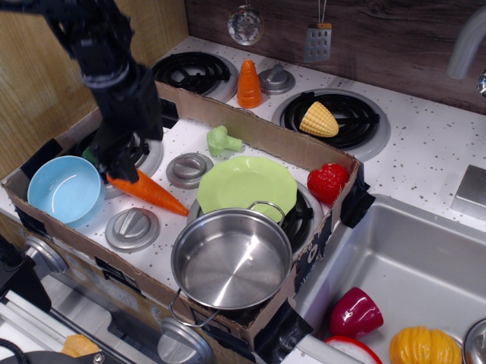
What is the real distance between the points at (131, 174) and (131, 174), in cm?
0.1
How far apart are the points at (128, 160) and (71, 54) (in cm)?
9.9
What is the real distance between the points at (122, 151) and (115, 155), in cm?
0.7
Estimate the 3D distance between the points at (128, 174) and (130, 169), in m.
0.005
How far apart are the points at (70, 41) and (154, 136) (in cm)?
14.5
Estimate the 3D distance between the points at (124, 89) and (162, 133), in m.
0.11
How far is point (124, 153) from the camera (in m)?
0.40
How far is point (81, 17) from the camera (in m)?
0.32
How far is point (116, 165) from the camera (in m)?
0.40
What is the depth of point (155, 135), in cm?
46.7
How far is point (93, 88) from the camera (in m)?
0.36
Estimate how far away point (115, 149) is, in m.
0.40
